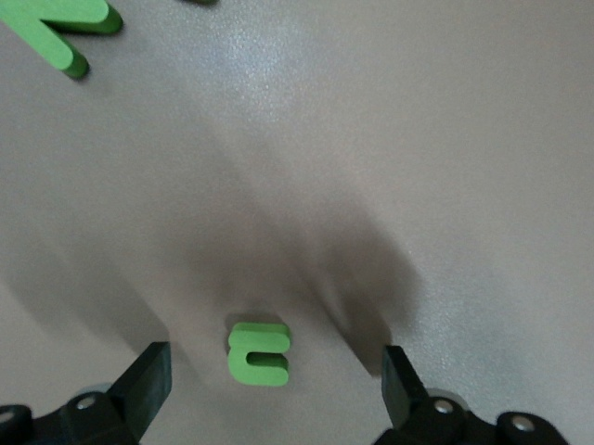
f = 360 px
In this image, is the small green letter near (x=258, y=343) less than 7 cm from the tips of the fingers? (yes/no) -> Yes
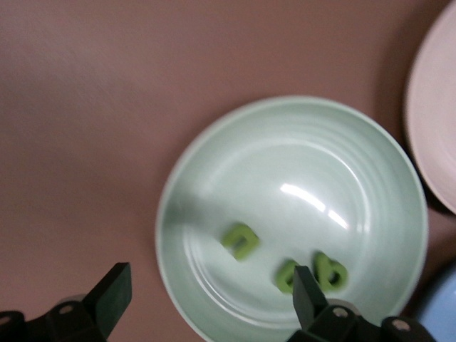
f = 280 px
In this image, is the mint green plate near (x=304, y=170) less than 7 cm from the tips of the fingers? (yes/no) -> No
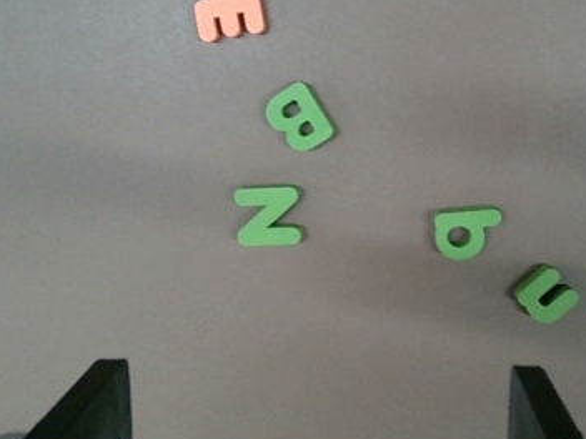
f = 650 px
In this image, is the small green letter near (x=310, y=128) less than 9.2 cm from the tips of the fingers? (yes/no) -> No
